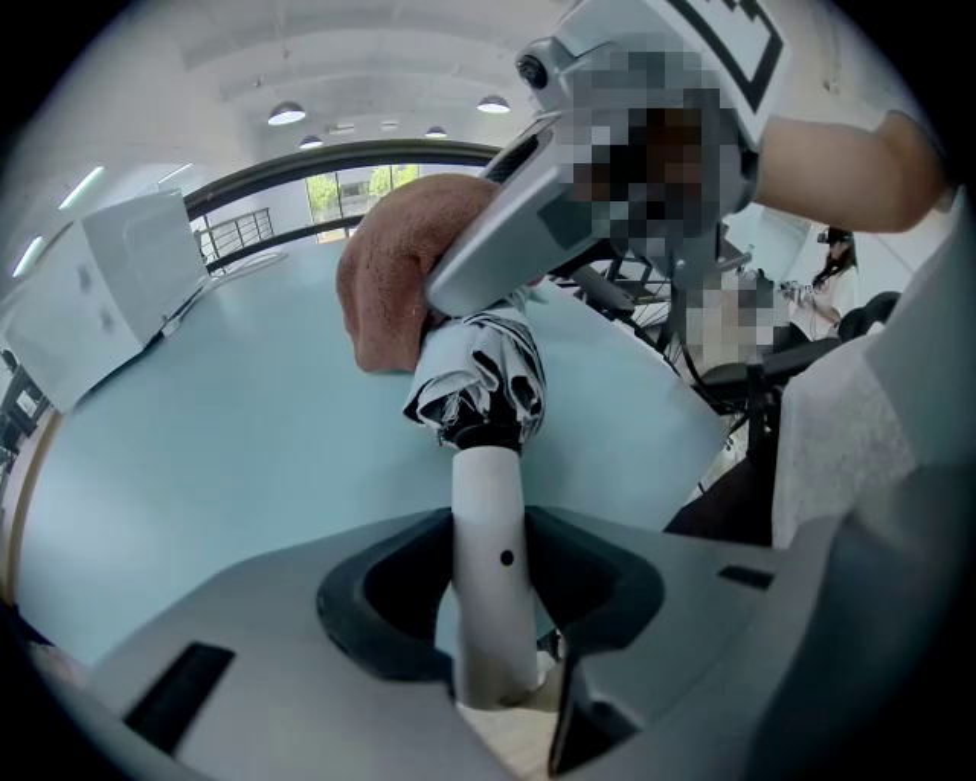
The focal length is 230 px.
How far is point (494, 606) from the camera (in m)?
0.069
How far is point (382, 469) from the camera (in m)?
0.117
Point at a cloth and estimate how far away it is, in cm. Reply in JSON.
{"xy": [388, 273], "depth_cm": 9.1}
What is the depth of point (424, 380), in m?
0.101
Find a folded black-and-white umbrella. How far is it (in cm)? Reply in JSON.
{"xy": [479, 376], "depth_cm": 9.8}
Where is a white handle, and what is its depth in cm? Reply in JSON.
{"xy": [493, 565], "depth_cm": 7.7}
